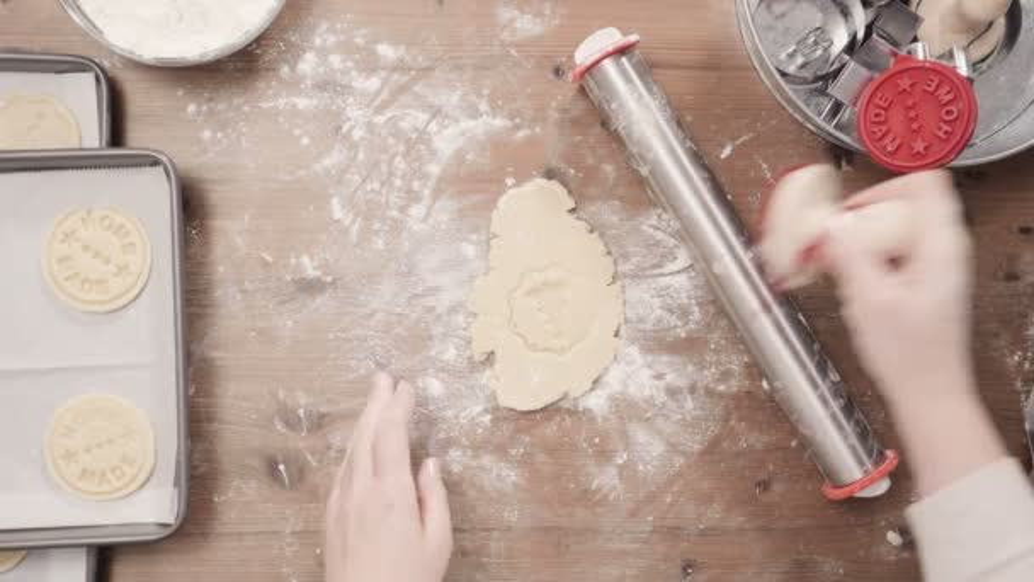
> How long is the raw cookie dough at (545,300) at its longest point? Roughly is fine.
7 inches.
> Jaw opening for the round sugar cookie at (101,448)? Roughly is fine.
3 inches.
> Do you know how wide the raw cookie dough at (545,300) is? Roughly is fine.
4 inches.
> how long is the thing, the stainless steel rolling pin barrel
Roughly is fine.
15 inches.
> need width of the red cookie stamp at (917,116)
Roughly is fine.
3 inches.
> What is the distance between the red cookie stamp at (917,116) and the round sugar cookie at (101,448), measured point to point? Roughly is fine.
24 inches.
